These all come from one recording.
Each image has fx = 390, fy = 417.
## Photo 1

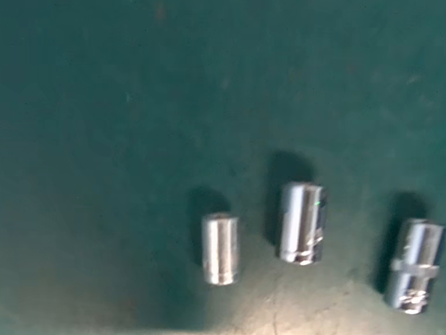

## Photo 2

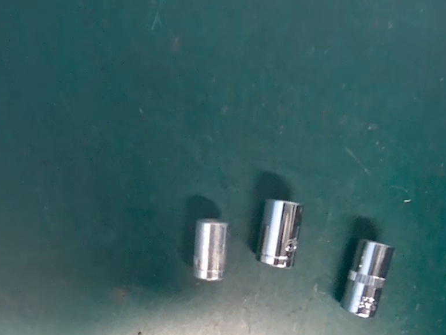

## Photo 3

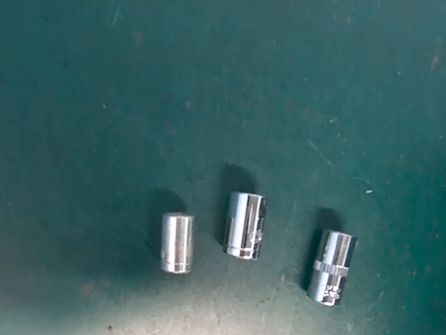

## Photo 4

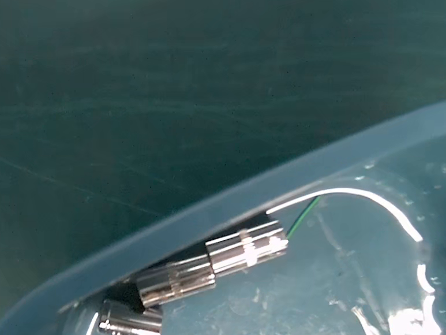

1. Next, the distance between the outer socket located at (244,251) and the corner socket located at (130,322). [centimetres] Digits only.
4.6
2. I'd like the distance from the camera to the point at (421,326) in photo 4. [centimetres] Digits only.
14.4
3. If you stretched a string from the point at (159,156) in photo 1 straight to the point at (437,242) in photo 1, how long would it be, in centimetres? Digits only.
8.3
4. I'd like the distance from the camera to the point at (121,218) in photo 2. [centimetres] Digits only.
12.8
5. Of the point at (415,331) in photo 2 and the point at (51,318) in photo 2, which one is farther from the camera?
point at (415,331) in photo 2
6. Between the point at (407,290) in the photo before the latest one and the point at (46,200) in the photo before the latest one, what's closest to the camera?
point at (46,200) in the photo before the latest one
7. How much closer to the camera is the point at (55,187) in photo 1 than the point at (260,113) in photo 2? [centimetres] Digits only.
2.3
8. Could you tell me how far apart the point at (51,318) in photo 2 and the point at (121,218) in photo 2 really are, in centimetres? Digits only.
4.1
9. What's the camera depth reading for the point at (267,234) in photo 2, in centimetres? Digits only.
12.9
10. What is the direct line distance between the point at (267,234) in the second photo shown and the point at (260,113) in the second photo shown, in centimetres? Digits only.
3.8
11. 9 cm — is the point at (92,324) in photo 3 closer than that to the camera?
no
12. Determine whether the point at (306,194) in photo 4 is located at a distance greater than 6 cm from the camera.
yes
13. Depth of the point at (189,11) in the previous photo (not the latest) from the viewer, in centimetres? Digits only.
13.4
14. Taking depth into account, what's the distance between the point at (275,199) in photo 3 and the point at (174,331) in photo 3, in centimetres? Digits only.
5.9
